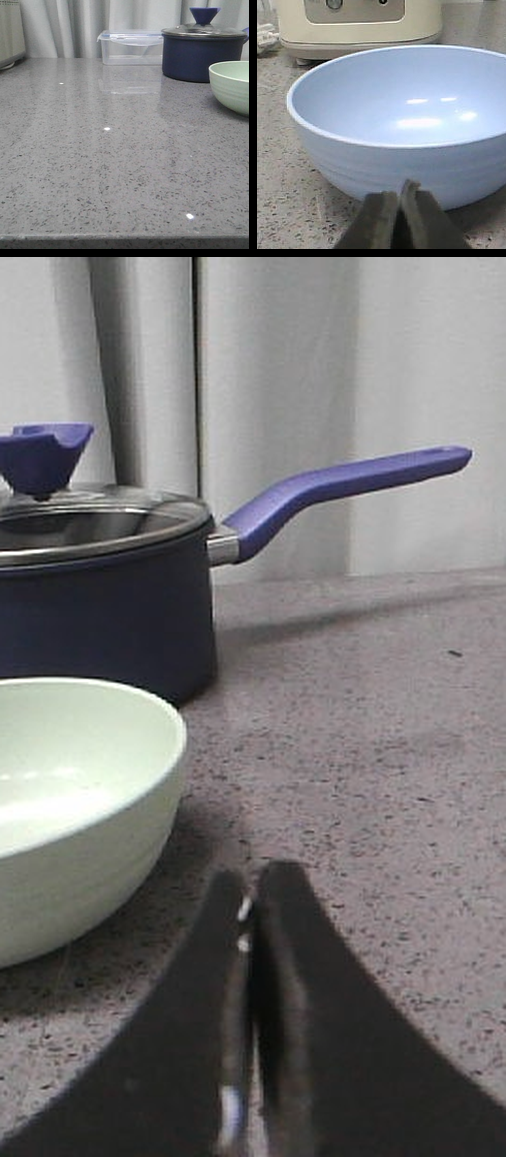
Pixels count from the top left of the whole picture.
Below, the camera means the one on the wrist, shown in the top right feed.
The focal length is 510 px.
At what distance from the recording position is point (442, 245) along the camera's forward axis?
3.61 inches

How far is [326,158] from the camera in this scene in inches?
8.91

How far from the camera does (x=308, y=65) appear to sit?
46.9 centimetres

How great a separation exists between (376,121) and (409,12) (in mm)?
143

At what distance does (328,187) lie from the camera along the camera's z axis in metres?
0.284

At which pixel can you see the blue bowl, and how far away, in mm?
(419, 121), 319 mm

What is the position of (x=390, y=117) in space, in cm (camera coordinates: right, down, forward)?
(0.6, -0.5, 31.9)

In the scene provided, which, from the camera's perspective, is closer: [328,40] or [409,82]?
[409,82]

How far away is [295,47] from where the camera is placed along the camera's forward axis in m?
0.443

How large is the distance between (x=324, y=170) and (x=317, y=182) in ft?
0.174

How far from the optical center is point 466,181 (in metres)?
0.217

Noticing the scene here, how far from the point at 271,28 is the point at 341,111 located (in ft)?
0.732

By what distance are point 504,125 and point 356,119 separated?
0.289 ft

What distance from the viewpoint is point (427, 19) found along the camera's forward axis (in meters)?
0.432

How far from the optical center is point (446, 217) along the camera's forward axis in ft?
0.345

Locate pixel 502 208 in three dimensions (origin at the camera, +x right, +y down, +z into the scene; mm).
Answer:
(61, 42, 255)

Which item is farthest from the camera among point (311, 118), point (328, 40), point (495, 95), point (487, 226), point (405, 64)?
point (328, 40)

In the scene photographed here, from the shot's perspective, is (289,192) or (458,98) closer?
(289,192)
